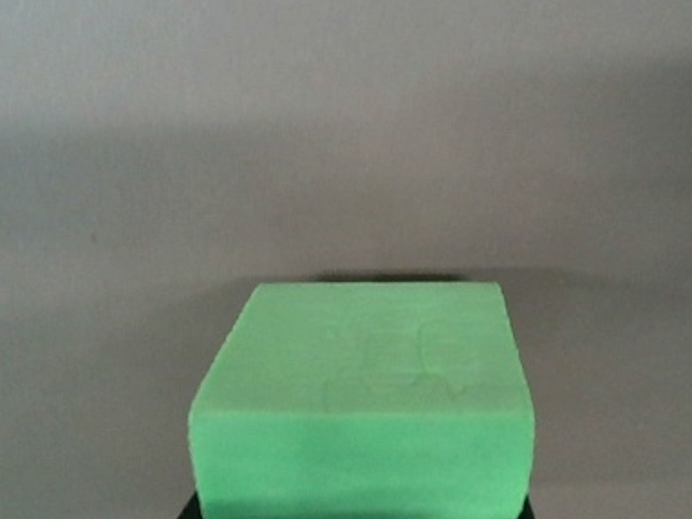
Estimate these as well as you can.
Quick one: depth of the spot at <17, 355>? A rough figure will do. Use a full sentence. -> Along the camera's viewing axis, the spot at <17, 355> is 21 centimetres out.
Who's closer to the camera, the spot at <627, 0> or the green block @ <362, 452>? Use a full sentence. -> In the depth comparison of the spot at <627, 0> and the green block @ <362, 452>, the closer one is the green block @ <362, 452>.
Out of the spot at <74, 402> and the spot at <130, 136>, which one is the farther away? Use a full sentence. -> Of the spot at <74, 402> and the spot at <130, 136>, the more remote from the camera is the spot at <74, 402>.
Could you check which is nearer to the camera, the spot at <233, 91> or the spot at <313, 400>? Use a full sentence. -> In the comparison between the spot at <233, 91> and the spot at <313, 400>, the closer to the camera is the spot at <313, 400>.
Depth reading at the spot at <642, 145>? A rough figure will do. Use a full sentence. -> The distance from the camera to the spot at <642, 145> is 17 centimetres.
